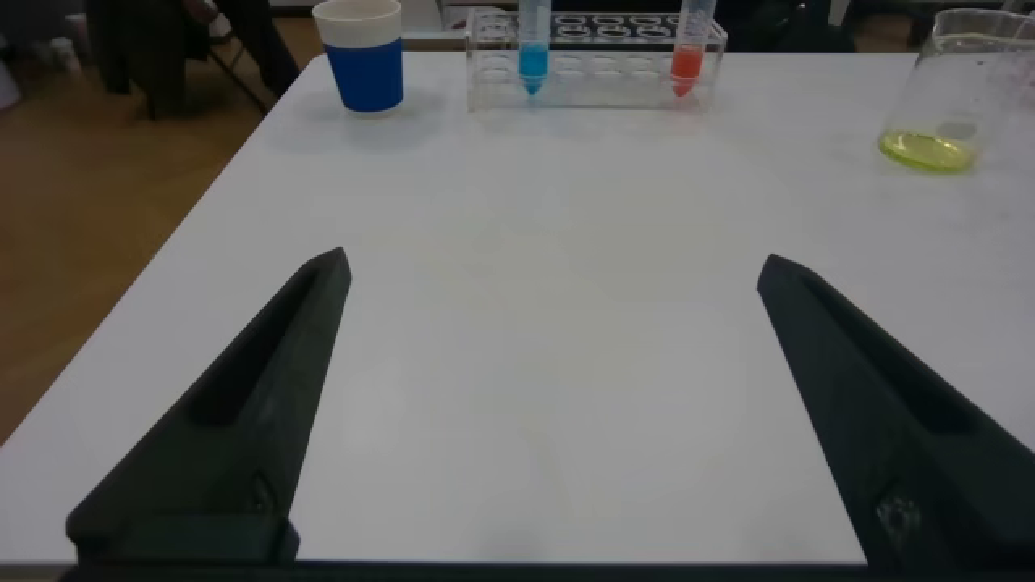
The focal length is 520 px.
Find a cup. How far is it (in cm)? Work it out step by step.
Location: (358, 23)
Endpoints: (329, 57), (401, 57)
Apparent span = 401 - 329 = 72 px
Physical span ≈ 6.3 cm
Depth = focal length · physical span / apparent span = 520 · 6.3 / 72 = 45.5 cm
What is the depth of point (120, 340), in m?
0.295
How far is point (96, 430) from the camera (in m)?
0.253
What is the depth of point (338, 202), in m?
0.394
